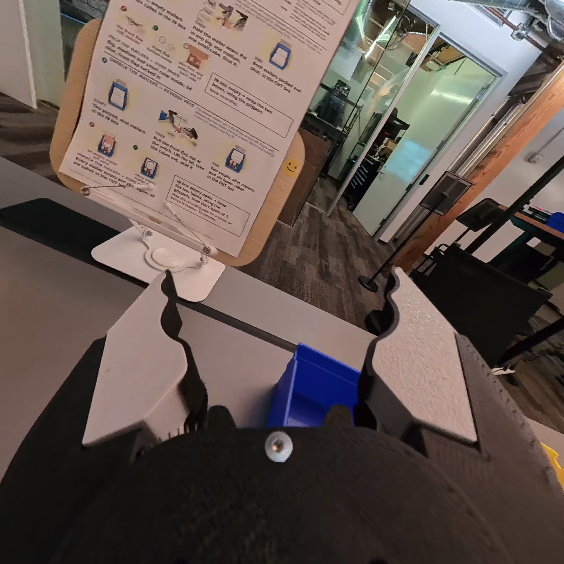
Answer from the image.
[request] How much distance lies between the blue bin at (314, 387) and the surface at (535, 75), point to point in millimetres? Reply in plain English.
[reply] The segment joining the blue bin at (314, 387) and the surface at (535, 75) has a length of 4646 mm.
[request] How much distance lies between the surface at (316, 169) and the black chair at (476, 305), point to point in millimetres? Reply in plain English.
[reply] The segment joining the surface at (316, 169) and the black chair at (476, 305) has a length of 2139 mm.
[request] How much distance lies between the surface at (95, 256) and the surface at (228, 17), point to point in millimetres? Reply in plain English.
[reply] The segment joining the surface at (95, 256) and the surface at (228, 17) has a length of 428 mm.
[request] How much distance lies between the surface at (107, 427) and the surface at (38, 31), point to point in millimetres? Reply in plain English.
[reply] The segment joining the surface at (107, 427) and the surface at (38, 31) has a length of 3855 mm.
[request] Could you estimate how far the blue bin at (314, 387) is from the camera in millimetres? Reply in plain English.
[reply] From the viewpoint of this photo, the blue bin at (314, 387) is 407 mm away.
